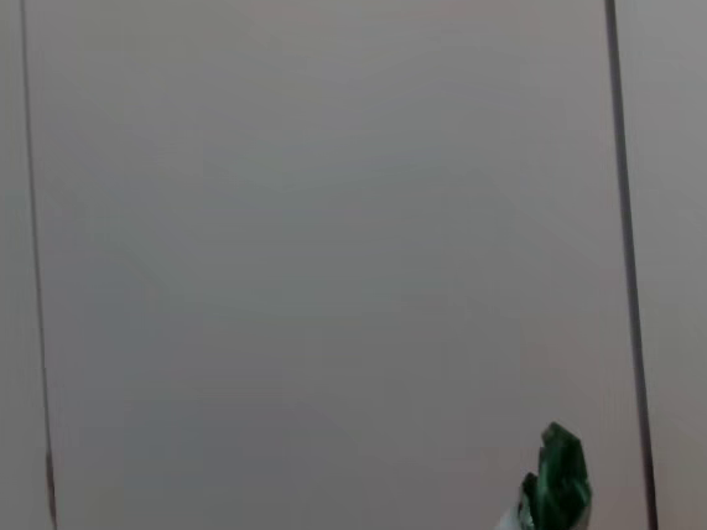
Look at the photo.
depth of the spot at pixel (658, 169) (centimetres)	35
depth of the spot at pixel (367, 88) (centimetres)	40
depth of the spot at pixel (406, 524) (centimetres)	39
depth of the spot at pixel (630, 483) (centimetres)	35
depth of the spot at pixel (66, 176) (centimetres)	49
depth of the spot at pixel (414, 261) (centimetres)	39
